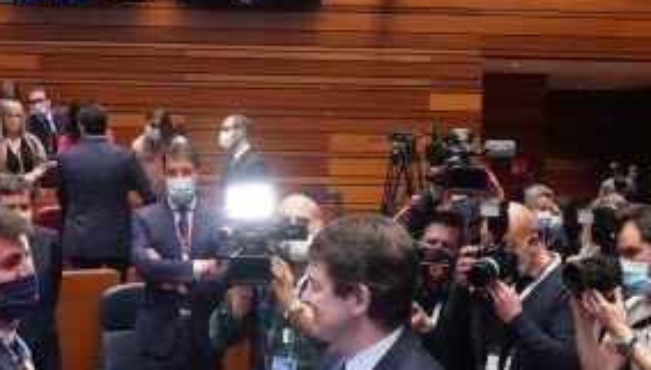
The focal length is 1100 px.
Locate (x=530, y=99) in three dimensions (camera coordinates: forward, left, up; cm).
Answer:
(1331, -241, 100)

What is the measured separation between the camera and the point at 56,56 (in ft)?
32.3

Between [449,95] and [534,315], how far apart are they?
7.21 metres

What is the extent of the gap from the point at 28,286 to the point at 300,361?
120 cm

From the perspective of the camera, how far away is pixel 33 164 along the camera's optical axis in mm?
7681

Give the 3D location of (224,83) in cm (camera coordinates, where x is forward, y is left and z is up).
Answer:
(1004, 92, 92)

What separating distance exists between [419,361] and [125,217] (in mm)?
3954

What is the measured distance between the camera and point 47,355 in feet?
14.4

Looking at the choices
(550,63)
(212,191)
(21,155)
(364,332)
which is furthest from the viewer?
(550,63)

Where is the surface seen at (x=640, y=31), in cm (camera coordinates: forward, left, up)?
(1045, -289, 141)

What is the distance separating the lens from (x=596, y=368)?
2.99 metres

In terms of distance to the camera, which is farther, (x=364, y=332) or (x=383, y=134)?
(x=383, y=134)

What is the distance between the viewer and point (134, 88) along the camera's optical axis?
32.6 feet

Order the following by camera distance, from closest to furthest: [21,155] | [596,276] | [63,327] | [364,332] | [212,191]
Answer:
1. [364,332]
2. [596,276]
3. [63,327]
4. [21,155]
5. [212,191]

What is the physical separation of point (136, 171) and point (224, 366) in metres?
1.34

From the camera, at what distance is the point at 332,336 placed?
218 cm

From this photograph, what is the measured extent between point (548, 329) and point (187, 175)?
7.05 ft

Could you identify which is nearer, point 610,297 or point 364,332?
point 364,332

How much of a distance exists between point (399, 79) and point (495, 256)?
23.9 feet

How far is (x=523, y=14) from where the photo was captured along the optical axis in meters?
10.3

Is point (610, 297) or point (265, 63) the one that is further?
point (265, 63)

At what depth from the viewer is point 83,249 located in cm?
578

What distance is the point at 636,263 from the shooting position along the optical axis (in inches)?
122
